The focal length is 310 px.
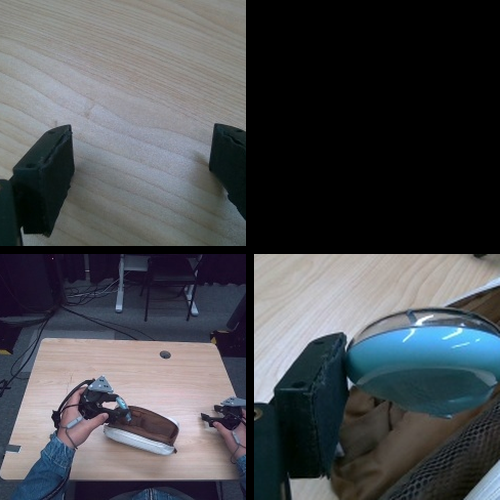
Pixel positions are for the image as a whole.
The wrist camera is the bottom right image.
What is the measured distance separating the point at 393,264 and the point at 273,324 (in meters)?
0.159

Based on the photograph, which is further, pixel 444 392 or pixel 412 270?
pixel 412 270

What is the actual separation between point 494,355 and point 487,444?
126 millimetres

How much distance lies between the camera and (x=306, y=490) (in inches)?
9.47

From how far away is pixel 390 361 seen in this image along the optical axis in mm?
91

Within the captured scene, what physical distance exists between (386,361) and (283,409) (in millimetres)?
31

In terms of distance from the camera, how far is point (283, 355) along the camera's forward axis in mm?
297

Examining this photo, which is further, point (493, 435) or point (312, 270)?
point (312, 270)

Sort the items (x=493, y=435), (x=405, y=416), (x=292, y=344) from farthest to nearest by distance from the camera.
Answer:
(x=292, y=344), (x=405, y=416), (x=493, y=435)

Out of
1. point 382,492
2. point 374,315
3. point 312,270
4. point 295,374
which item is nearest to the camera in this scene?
point 295,374

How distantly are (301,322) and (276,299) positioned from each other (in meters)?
0.041

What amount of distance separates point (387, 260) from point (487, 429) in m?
0.254

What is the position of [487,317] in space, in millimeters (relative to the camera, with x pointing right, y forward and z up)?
(89, 244, 48)

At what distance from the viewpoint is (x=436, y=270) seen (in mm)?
376

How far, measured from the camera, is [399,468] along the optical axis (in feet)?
0.792

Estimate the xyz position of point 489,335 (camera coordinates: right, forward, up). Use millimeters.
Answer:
(32, 88, 12)

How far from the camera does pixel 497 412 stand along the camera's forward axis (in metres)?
0.218

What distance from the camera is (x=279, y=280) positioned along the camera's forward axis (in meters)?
0.346

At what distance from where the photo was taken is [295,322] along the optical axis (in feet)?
1.046

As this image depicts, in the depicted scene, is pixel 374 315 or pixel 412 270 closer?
pixel 374 315

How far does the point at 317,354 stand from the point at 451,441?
14.2 cm

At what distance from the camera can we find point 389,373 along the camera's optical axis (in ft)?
0.308

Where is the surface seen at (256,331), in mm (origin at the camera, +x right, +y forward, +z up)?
(-115, 310, 44)
